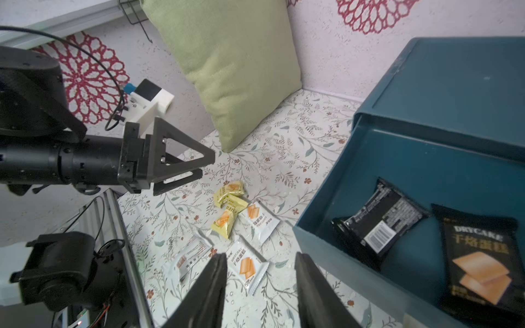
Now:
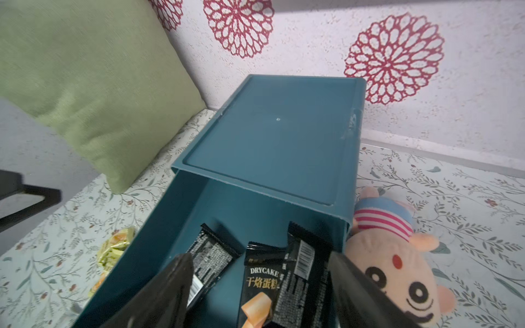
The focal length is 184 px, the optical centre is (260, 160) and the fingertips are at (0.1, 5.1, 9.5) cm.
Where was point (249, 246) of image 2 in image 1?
[434, 207]
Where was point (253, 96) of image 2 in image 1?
[429, 57]
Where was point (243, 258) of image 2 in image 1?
[433, 218]
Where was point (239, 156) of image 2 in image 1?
[441, 107]
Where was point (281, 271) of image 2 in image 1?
[508, 237]
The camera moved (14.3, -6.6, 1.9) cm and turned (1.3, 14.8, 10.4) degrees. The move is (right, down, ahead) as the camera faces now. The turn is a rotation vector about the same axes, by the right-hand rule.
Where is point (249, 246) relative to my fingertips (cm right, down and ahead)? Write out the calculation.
Same point in image 1: (434, 207)
Lens distortion: small
With the camera's turn undone = (434, 207) rotated by (-1.3, -14.8, -10.4) degrees = (366, 180)
Parallax in x = 366 - 249 = 117 px
Pixels from centre = 366 - 260 = 106 px
Depth = (focal length · move right - pixels from centre · move ahead) / parallax = (184 · 14.3 - 106 · 1.9) / 117 = (2631.2 - 201.4) / 117 = 2429.8 / 117 = 20.8 cm
Right of the camera ≈ -1.2 cm
Down from the camera ≈ 9.0 cm
Offset = (right, down, depth) - fingertips = (-1.2, 9.0, 20.8) - (0.1, 5.1, 9.5) = (-1.3, 3.9, 11.3) cm
Would the fingertips close on that exact spot? no
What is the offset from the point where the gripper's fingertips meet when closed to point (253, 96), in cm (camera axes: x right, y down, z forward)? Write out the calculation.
Same point in image 1: (429, 57)
Lens distortion: small
With the camera's turn undone = (429, 57) rotated by (-1.3, -14.8, -10.4) degrees = (340, 58)
Parallax in x = 340 - 253 = 87 px
Pixels from centre = 340 - 260 = 80 px
Depth = (focal length · move right - pixels from centre · move ahead) / parallax = (184 · 14.3 - 80 · 1.9) / 87 = (2631.2 - 152) / 87 = 2479.2 / 87 = 28.5 cm
Right of the camera ≈ -1.1 cm
Down from the camera ≈ -9.3 cm
Offset = (right, down, depth) - fingertips = (-1.1, -9.3, 28.5) - (0.1, 5.1, 9.5) = (-1.2, -14.4, 19.0) cm
Would the fingertips close on that exact spot? no
